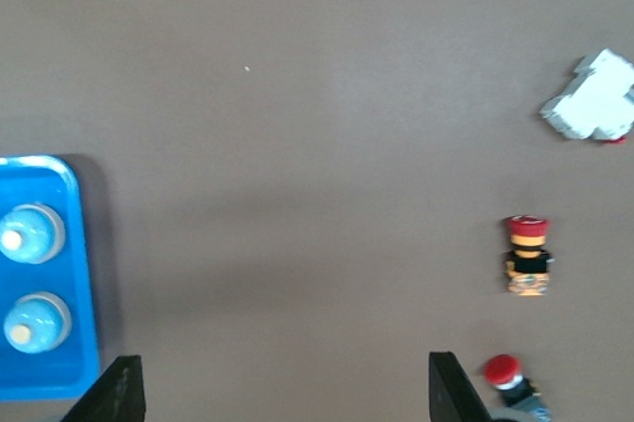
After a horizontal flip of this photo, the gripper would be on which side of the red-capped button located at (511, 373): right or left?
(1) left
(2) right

2

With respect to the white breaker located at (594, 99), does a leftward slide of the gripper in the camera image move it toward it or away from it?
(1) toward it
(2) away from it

2

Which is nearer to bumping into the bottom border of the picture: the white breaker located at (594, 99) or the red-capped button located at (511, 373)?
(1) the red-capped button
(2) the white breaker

1

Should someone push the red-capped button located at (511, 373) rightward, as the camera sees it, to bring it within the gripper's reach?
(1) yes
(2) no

2

